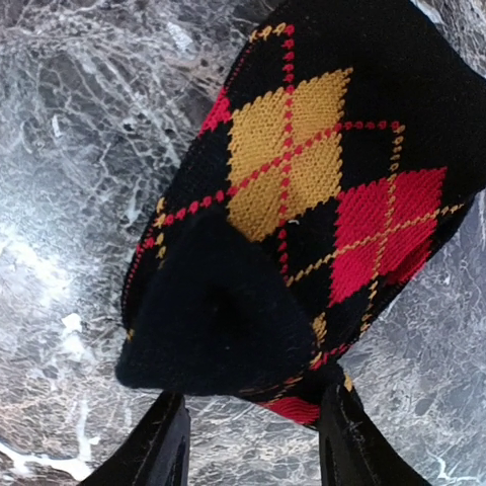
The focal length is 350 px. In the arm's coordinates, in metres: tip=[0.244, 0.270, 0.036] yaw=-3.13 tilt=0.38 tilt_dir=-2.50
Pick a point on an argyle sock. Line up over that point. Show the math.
Argyle sock: pixel (344, 152)
Going straight down, the gripper lands at: (232, 374)
Error right in the picture ≈ 0.028 m
Error up in the picture ≈ 0.075 m
Picture right, in the arm's axes = (cos(yaw), sin(yaw)) = (cos(-3.13), sin(-3.13)) = (-1.000, -0.012)
Picture up, in the arm's axes = (-sin(yaw), cos(yaw)) = (0.012, -1.000)
Move = error right · picture right + error up · picture up = 0.028 · (-1.000, -0.012) + 0.075 · (0.012, -1.000) = (-0.027, -0.075) m
New position = tip + move = (0.244, 0.270) + (-0.027, -0.075) = (0.217, 0.195) m
Distance to move = √((-0.027)² + (-0.075)²) = 0.080 m
Already lined up (within 0.02 m)? 0.080 ≥ 0.02, so no
